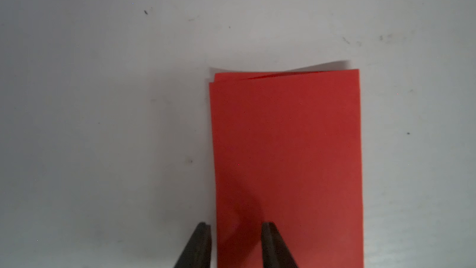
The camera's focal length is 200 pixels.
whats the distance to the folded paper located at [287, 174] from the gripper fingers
about 34mm
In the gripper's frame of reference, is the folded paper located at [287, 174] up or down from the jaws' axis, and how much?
up by 21mm
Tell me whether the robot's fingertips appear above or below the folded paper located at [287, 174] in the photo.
below
